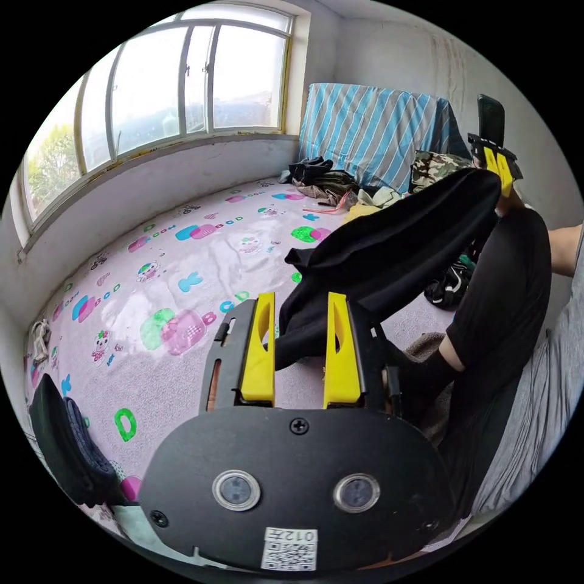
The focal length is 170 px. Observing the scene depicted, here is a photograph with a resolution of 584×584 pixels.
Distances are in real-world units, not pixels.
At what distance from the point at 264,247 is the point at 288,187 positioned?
3.189ft

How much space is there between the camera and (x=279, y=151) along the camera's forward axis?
4.554 ft

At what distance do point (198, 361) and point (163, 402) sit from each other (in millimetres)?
182

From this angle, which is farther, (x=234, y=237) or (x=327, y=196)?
(x=327, y=196)

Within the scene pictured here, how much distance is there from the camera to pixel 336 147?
1.156m

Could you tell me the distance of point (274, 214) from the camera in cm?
102.9

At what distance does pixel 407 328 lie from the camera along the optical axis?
55.3 cm

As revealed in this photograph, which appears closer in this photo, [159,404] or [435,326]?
[159,404]

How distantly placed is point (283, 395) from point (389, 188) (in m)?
1.452

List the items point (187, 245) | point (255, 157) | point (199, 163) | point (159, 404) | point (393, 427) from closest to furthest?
point (393, 427), point (159, 404), point (187, 245), point (199, 163), point (255, 157)

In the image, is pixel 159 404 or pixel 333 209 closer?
pixel 159 404

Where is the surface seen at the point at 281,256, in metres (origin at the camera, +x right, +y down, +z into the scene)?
(-0.055, -0.180, 0.754)

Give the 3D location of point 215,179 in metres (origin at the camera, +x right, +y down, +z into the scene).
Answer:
(-0.660, -0.984, 1.156)

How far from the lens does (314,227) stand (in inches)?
36.80

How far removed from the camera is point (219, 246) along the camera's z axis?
0.812 m

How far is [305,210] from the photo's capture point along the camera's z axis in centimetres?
107.3

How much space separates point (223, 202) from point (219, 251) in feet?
2.192

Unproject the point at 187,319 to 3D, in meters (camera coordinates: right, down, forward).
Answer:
(-0.383, 0.083, 0.550)

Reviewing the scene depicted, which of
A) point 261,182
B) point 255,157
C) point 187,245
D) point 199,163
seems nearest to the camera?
point 187,245

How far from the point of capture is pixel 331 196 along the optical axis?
108.7cm

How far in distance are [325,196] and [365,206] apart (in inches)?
12.10

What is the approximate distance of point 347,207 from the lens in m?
1.103

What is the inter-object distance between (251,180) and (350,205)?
3.282 ft
